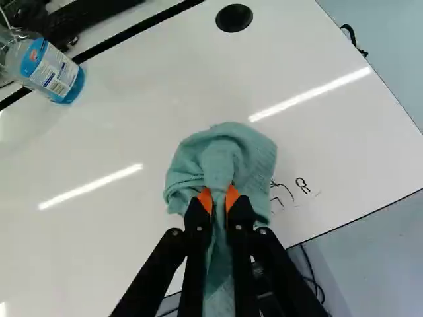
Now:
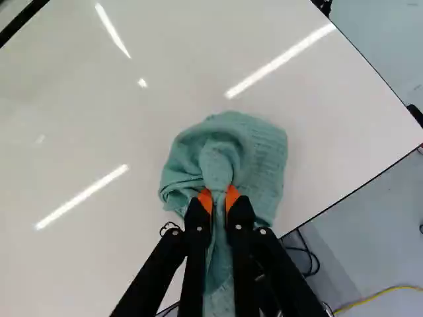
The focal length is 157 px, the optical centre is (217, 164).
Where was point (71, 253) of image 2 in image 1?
[148, 214]
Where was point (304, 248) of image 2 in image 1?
[311, 278]
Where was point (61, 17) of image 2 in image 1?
[173, 36]
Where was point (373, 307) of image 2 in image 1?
out of view
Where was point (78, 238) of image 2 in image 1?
[157, 203]
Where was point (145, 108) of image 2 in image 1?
[232, 114]
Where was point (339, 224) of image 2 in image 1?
[349, 260]
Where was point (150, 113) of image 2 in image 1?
[235, 118]
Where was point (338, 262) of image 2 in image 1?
[344, 300]
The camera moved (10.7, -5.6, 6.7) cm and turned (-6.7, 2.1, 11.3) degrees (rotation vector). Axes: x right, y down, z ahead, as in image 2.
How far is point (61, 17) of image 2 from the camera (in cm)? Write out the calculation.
Match in image 1: (173, 36)
Lens distortion: too large to triangulate
Depth ≈ 28.0 cm
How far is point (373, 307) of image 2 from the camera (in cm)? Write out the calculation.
Match in image 1: out of view, so can't triangulate
Depth ≈ 84.0 cm
